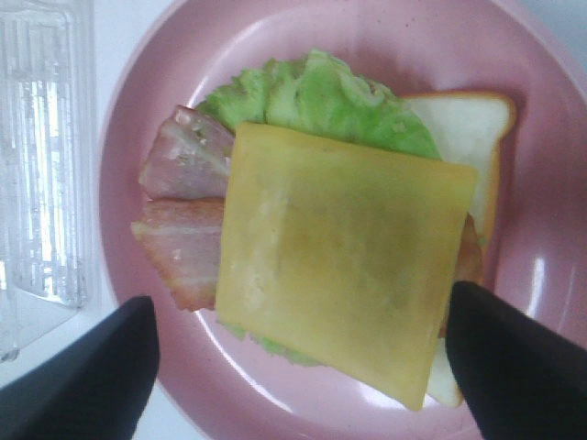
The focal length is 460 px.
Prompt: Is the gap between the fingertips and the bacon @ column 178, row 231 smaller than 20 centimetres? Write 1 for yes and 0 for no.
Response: 1

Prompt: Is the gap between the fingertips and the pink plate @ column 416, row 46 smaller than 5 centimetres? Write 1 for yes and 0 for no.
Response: 0

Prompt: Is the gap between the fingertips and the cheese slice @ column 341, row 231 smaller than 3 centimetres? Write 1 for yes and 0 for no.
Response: 0

